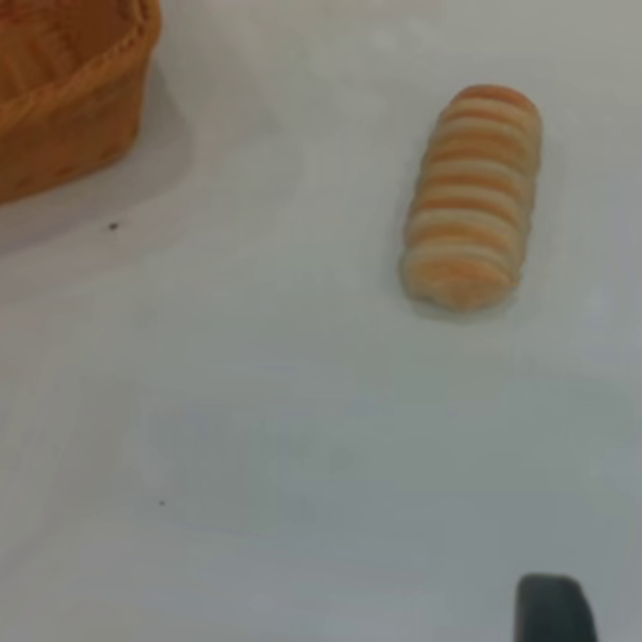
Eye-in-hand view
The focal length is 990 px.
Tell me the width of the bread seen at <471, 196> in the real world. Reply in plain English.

roughly 6 cm

